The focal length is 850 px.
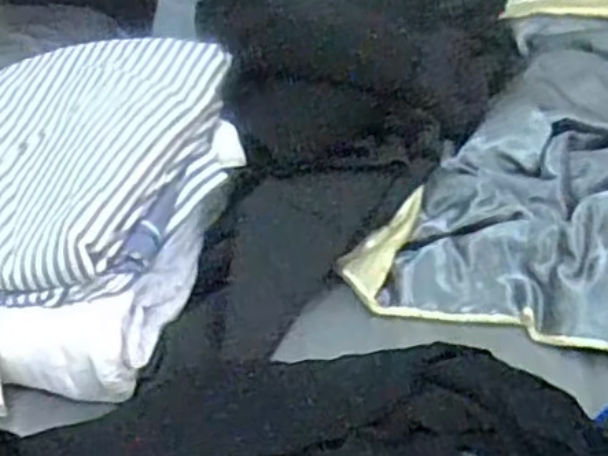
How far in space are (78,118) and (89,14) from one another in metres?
0.615

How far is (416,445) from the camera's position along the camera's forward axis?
726 mm

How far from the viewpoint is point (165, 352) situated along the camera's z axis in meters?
0.813

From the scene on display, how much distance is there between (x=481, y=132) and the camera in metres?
0.998

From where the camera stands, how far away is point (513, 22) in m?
1.197

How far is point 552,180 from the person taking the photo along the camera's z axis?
0.926 m

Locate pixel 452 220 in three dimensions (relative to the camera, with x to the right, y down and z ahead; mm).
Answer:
(158, -9, 932)

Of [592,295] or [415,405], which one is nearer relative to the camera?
[415,405]

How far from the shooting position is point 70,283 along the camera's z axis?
2.485 ft

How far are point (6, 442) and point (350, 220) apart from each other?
41.7 centimetres

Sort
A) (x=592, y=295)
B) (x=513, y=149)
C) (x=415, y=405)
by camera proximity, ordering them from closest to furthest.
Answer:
(x=415, y=405) → (x=592, y=295) → (x=513, y=149)

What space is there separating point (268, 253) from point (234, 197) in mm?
91

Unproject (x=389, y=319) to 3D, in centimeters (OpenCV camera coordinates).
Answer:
(8.4, 9.1, 87.2)

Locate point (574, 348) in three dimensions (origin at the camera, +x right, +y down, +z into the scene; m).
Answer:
(0.250, 0.111, 0.816)

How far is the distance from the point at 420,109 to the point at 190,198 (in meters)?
0.310

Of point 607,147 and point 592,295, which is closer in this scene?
point 592,295

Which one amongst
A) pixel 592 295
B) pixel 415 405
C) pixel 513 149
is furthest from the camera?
pixel 513 149

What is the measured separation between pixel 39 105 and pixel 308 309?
369 millimetres

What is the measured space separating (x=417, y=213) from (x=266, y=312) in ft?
0.718

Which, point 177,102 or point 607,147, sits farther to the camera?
point 607,147

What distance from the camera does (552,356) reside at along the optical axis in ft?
2.675

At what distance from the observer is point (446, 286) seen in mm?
890

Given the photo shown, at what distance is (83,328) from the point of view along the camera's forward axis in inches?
29.98
